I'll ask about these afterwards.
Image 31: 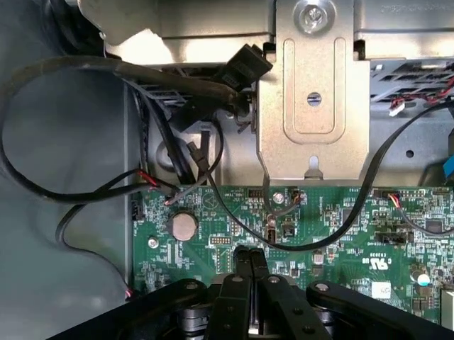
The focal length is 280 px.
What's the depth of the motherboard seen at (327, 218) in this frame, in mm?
Maybe 204mm.
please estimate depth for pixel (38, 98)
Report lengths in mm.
Estimated at 121mm.
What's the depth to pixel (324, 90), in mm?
Somewhere near 122mm.
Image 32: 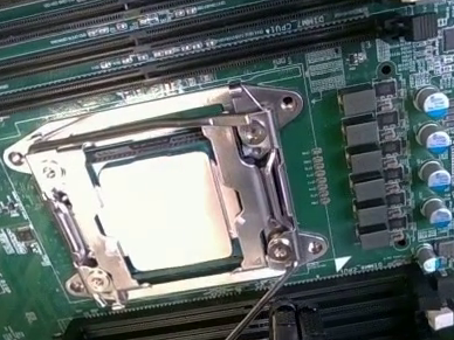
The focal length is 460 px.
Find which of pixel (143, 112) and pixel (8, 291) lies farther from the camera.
My answer is pixel (8, 291).
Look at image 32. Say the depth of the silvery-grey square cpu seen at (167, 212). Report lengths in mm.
Close to 160mm.
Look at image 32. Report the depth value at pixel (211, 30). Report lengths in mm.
Its depth is about 140mm.
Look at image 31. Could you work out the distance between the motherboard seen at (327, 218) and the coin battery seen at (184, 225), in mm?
The distance is about 105mm.
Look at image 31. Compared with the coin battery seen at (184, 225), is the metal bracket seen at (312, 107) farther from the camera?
No
